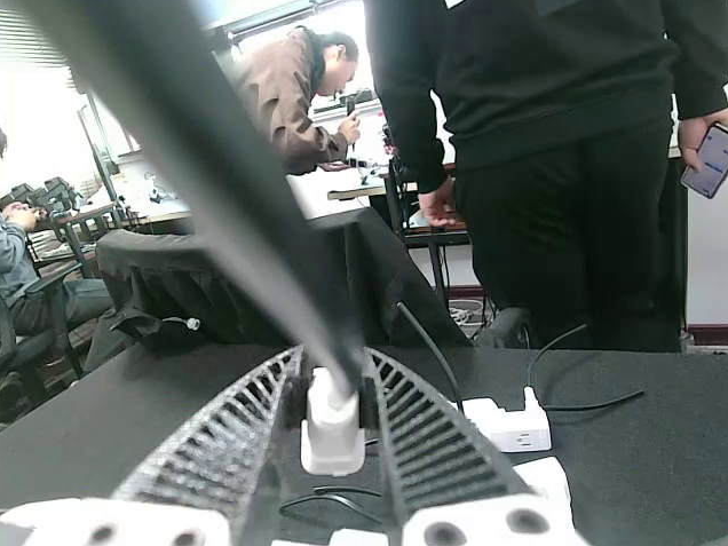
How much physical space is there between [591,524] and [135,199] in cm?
257.5

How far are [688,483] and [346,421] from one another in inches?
14.37

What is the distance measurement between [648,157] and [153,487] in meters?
0.827

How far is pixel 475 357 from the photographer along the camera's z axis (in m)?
0.589

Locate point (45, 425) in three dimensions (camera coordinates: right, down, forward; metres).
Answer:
(-0.418, 0.200, 0.682)

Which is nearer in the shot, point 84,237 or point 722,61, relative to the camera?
point 722,61

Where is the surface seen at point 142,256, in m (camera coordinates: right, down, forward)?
(-0.343, -0.025, 0.803)

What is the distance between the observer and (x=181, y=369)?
72.8 cm

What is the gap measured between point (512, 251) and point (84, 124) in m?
2.754

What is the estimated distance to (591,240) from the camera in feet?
2.694

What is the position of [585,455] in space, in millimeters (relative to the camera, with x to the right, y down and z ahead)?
(175, 144, 418)

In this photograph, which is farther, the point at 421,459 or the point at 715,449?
the point at 715,449

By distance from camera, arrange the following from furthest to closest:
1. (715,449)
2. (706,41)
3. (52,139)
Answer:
(52,139) > (706,41) > (715,449)

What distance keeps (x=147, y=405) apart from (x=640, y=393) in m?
0.556

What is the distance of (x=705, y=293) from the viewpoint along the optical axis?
1.499 metres

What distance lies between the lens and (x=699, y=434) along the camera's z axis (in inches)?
16.13

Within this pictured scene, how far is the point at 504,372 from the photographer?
549 mm

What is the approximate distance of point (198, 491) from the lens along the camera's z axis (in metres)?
0.082

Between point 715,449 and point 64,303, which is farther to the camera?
point 64,303

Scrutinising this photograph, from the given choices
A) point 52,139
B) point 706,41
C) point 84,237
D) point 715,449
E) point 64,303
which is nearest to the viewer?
point 715,449

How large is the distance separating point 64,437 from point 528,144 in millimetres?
735

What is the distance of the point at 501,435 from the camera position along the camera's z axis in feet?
1.437

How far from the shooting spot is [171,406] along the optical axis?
0.641m
